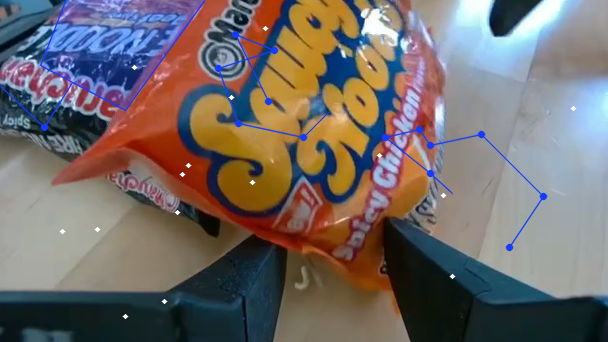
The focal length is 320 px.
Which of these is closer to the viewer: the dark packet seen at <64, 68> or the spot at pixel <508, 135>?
The dark packet seen at <64, 68>
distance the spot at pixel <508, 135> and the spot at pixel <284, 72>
~142 mm
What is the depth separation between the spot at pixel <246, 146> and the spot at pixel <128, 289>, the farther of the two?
~44 mm
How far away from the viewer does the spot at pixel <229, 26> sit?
~82 mm
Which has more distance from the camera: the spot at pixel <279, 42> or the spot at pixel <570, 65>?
The spot at pixel <570, 65>
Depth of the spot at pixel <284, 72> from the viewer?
~85 mm
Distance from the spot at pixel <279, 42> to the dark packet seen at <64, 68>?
~106 mm
